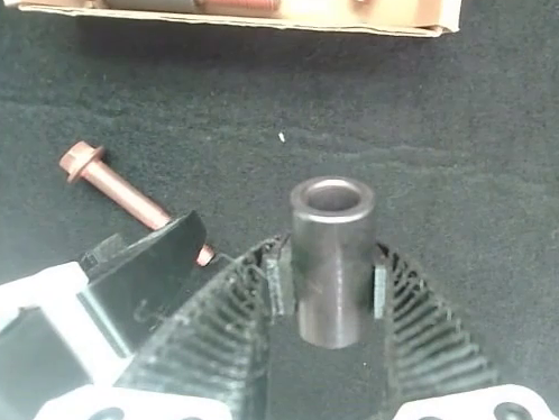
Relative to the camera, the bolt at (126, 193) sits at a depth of 22.0 cm.
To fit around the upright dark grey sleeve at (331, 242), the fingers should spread 1.9 cm.
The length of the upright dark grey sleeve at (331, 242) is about 4.2 cm.
